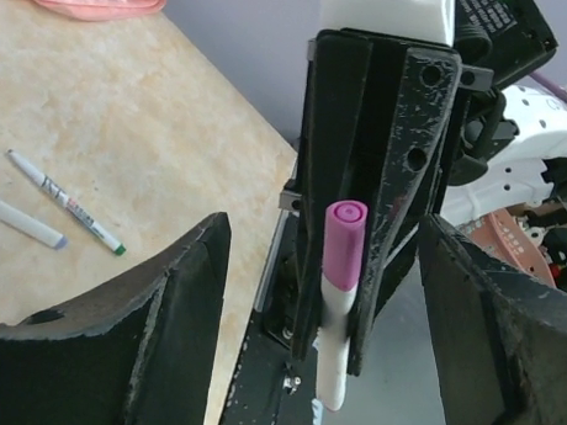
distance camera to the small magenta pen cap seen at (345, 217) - 14cm
